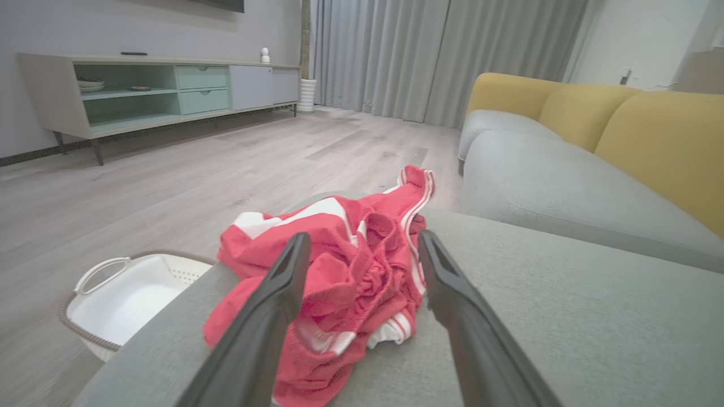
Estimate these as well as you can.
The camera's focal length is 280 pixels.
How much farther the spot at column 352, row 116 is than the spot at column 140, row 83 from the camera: 1.84 m.
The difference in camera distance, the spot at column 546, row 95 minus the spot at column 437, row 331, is 2.17 m.
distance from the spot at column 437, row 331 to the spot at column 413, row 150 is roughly 2.21 m
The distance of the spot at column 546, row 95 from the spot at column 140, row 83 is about 3.12 m.
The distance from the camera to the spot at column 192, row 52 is 2.10 m.
